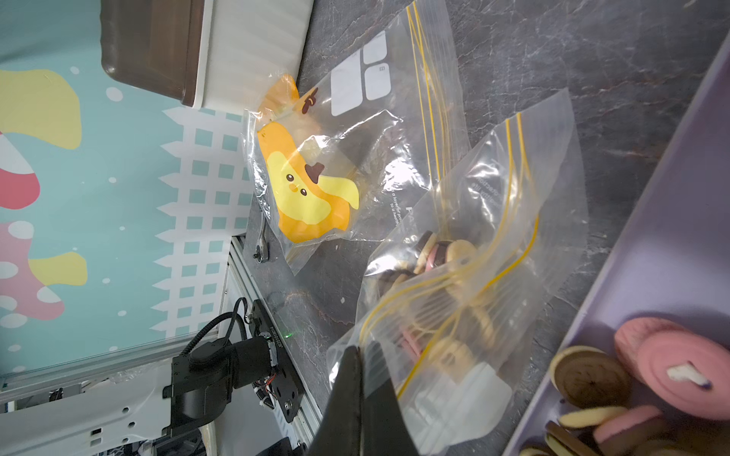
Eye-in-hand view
Where along the depth axis is the spot at [431, 49], counting from the camera?
Answer: about 18.3 cm
Where along the depth axis is the spot at [82, 147], counting from the camera?
Answer: about 42.2 cm
Where along the depth axis is the spot at [197, 169], counting from the camera?
Answer: about 53.8 cm
Where along the depth axis is the spot at [489, 37], counting from the camera?
Answer: about 18.7 cm
Where along the depth axis is the spot at [331, 34], counting from the camera?
Answer: about 33.6 cm
Where along the depth axis is the spot at [489, 87], counting from the camera?
Answer: about 18.6 cm
